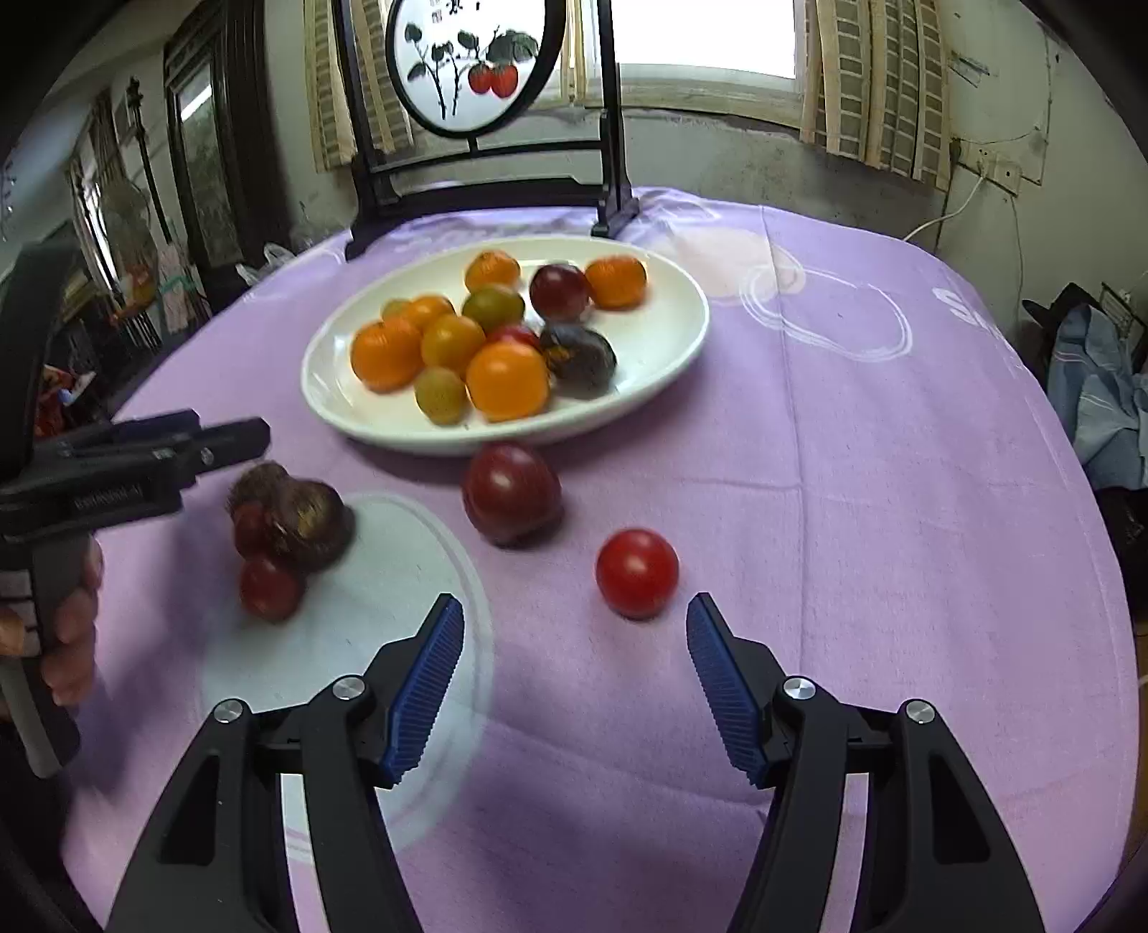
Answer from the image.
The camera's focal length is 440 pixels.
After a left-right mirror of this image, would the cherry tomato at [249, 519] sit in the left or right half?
Right
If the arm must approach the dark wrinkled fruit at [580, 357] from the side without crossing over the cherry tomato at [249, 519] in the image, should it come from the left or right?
Right
